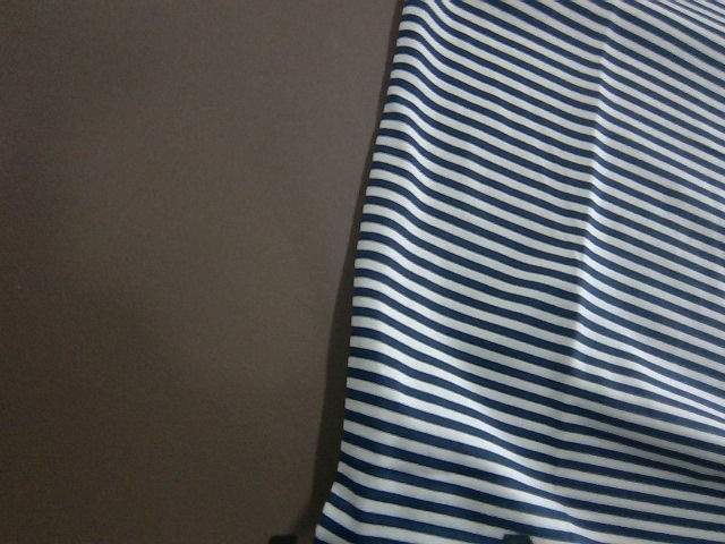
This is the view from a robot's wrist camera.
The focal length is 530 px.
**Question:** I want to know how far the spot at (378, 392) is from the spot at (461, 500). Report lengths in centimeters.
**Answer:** Roughly 4.4 centimeters.

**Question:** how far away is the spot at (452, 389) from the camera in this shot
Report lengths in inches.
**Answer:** Somewhere near 7.0 inches.

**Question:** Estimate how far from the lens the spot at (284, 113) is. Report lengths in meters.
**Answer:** 0.179 meters or so.

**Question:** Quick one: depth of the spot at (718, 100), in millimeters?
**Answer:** Maybe 230 millimeters.

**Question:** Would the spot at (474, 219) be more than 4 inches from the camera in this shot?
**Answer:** yes

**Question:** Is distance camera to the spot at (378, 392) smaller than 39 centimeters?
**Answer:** yes

